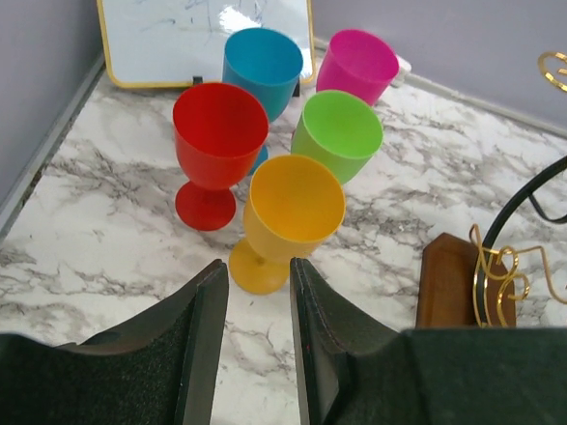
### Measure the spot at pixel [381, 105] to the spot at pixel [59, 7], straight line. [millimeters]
482 mm

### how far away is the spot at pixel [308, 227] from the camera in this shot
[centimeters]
35.0 cm

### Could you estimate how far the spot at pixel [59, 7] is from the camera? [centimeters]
45.3 cm

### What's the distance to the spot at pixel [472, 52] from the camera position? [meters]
0.667 m

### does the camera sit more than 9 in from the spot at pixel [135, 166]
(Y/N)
Y

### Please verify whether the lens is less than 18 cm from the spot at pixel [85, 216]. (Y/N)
N

